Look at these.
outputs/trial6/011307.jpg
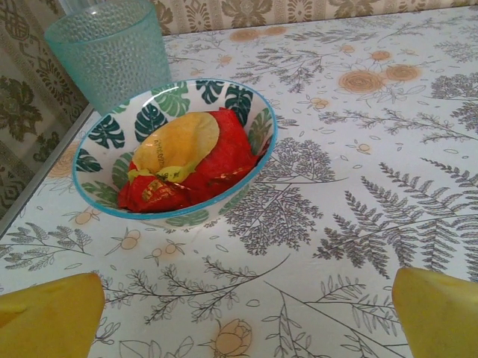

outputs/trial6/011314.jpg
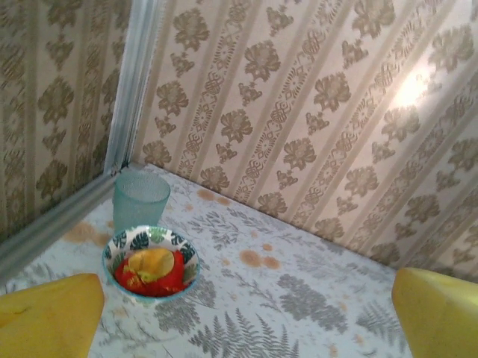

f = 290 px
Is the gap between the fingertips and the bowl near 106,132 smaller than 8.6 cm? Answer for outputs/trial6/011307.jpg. No
